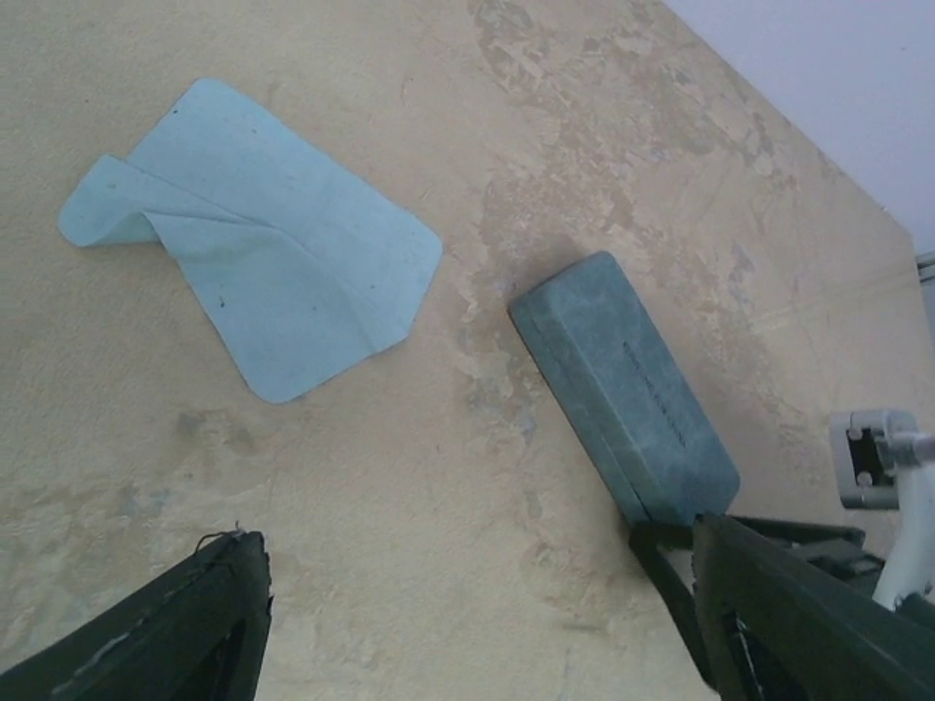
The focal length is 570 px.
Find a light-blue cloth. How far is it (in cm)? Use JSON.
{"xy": [307, 269], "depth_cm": 24.9}
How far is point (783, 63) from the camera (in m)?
0.55
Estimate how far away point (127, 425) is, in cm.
19.8
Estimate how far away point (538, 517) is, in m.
0.28
